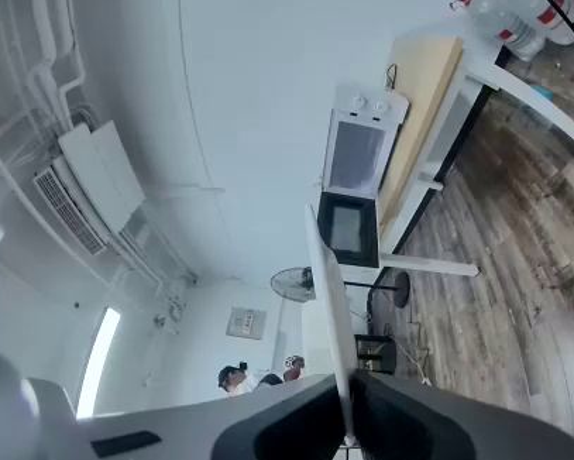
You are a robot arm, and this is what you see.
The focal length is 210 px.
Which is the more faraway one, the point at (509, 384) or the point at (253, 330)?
The point at (253, 330) is further.
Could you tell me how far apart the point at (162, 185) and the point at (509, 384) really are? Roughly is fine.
Estimated: 3.3m.
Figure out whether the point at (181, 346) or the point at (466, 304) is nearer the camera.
The point at (466, 304) is the nearer one.
